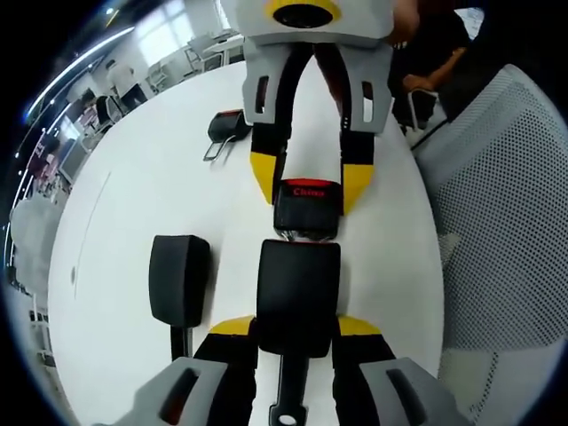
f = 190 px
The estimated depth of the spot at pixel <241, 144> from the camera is 19.6 centimeters.
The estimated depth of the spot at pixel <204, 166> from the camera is 18.9 centimeters.
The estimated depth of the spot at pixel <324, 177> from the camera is 16.4 centimeters.
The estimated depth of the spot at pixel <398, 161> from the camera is 16.5 centimeters.
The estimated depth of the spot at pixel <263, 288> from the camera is 10.6 centimeters.
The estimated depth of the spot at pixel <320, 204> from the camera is 13.1 centimeters.
